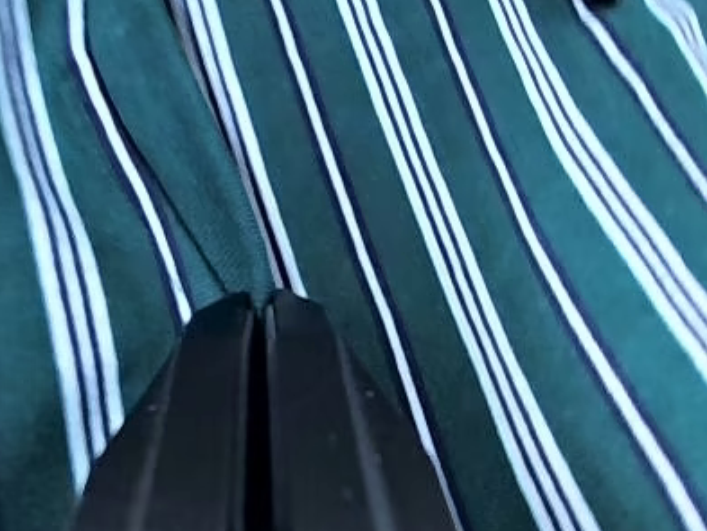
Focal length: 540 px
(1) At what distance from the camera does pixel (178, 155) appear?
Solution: About 10.2 cm
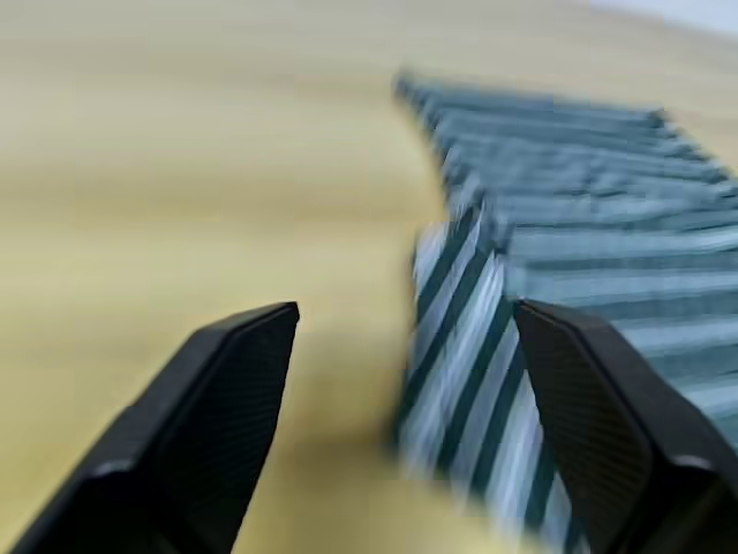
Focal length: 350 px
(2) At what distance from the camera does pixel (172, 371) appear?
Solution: About 6.0 cm
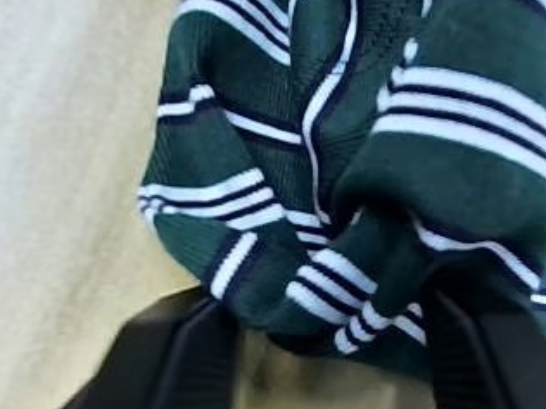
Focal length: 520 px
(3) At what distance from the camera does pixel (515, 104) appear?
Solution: About 7.6 cm
